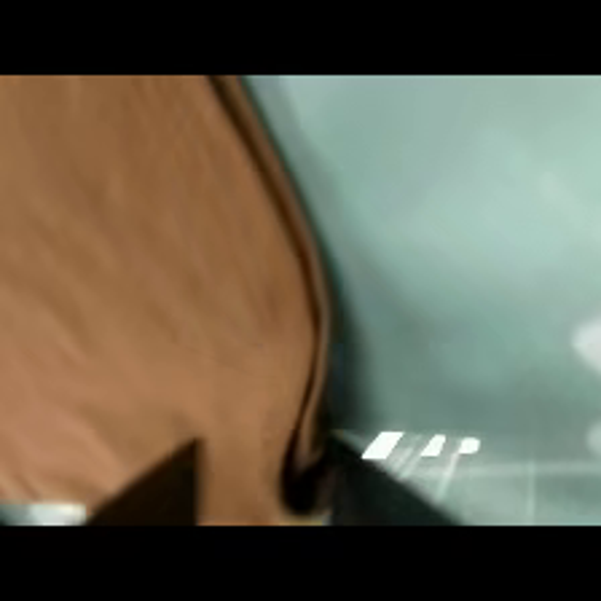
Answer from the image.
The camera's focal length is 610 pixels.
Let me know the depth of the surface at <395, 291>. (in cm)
14.7 centimeters
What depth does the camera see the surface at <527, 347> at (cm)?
13.6 centimeters
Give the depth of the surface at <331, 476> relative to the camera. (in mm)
183 millimeters
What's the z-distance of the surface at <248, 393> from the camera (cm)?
19.3 centimeters
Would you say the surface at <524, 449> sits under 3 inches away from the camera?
nope
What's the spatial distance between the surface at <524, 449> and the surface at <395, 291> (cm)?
5.1 centimeters
